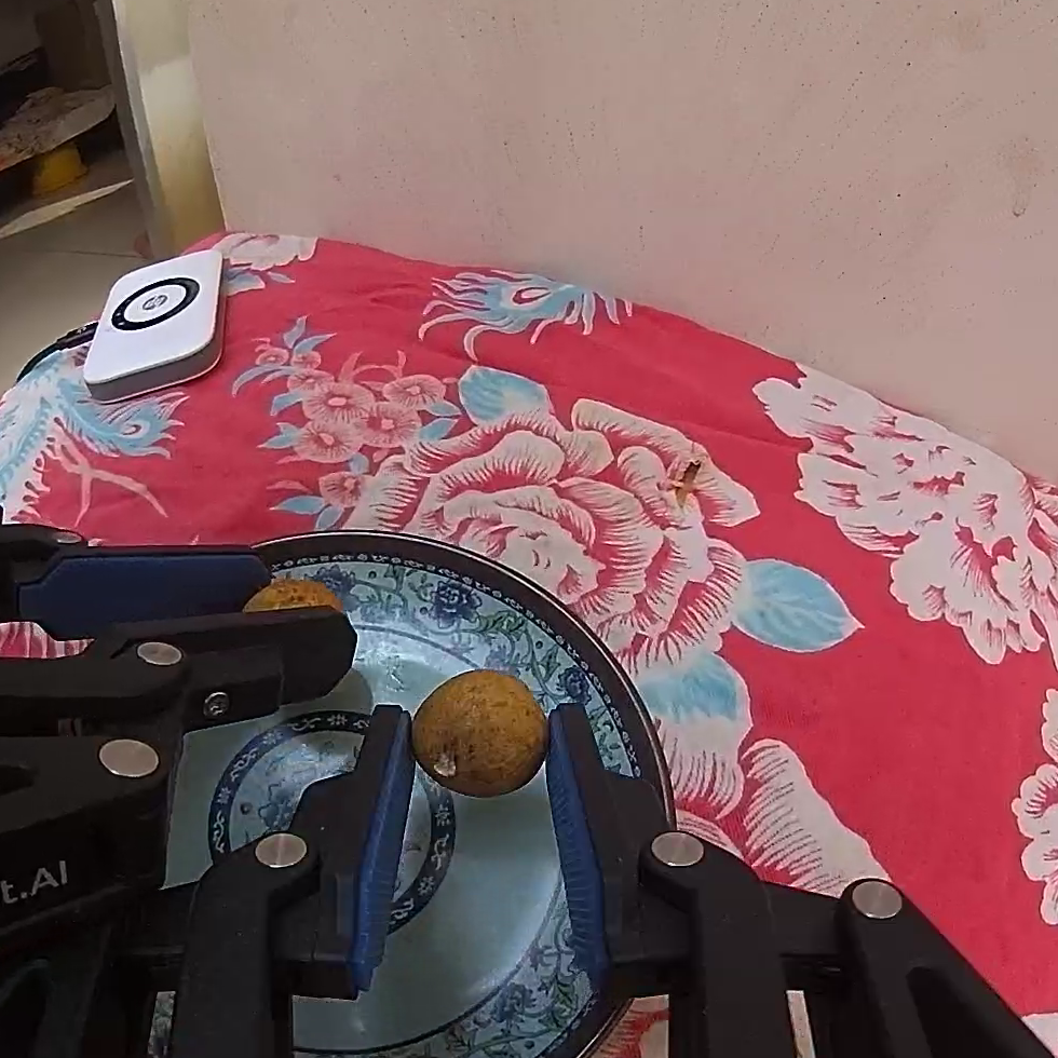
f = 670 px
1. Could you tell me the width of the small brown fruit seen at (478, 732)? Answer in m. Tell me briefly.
It measures about 0.023 meters.
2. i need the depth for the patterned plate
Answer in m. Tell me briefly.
I'd estimate 0.111 meters.
